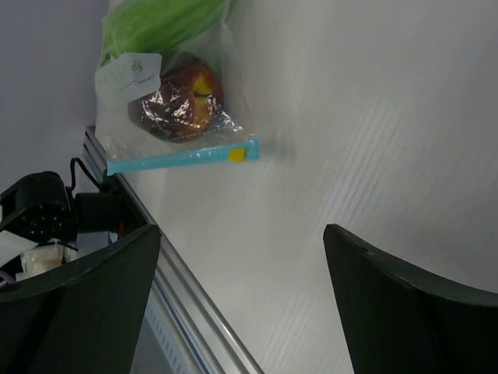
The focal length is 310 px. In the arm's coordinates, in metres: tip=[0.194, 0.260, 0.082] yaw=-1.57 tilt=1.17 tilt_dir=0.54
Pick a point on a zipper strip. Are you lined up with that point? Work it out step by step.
Zipper strip: pixel (184, 157)
Spot straight below the gripper: (327, 224)
Offset right in the image ≈ -0.122 m
Offset up in the image ≈ 0.052 m
Image right, in the arm's axes = (cos(yaw), sin(yaw)) = (cos(-1.57), sin(-1.57)) = (0.001, -1.000)
Image up, in the arm's axes = (-sin(yaw), cos(yaw)) = (1.000, 0.001)
Move = offset right · image right + offset up · image up = -0.122 · (0.001, -1.000) + 0.052 · (1.000, 0.001) = (0.052, 0.122) m
New position = tip + move = (0.194, 0.260) + (0.052, 0.122) = (0.246, 0.382) m
Length of the move = √(0.052² + 0.122²) = 0.133 m
Lined up (within 0.02 m)? 0.133 ≥ 0.02, so no
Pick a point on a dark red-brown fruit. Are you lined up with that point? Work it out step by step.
Dark red-brown fruit: pixel (180, 105)
Spot straight below the gripper: (327, 224)
Offset right in the image ≈ -0.104 m
Offset up in the image ≈ 0.091 m
Image right, in the arm's axes = (cos(yaw), sin(yaw)) = (cos(-1.57), sin(-1.57)) = (0.001, -1.000)
Image up, in the arm's axes = (-sin(yaw), cos(yaw)) = (1.000, 0.001)
Move = offset right · image right + offset up · image up = -0.104 · (0.001, -1.000) + 0.091 · (1.000, 0.001) = (0.091, 0.104) m
New position = tip + move = (0.194, 0.260) + (0.091, 0.104) = (0.285, 0.364) m
Length of the move = √(0.091² + 0.104²) = 0.138 m
Lined up (within 0.02 m)? 0.138 ≥ 0.02, so no
